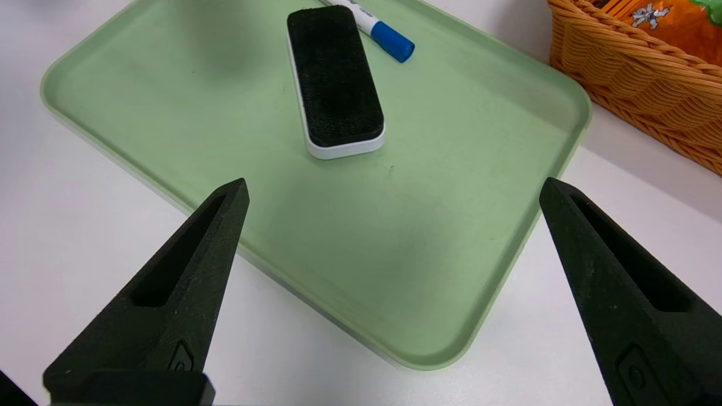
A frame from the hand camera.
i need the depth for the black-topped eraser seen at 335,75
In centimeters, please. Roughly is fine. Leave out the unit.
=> 28
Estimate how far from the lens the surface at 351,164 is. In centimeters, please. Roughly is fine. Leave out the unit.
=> 29
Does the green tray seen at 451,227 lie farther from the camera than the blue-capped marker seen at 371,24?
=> No.
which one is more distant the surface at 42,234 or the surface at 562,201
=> surface at 42,234
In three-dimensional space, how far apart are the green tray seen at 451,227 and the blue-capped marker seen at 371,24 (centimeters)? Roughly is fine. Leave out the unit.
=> 19
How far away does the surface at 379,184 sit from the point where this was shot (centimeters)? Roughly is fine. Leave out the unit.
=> 29
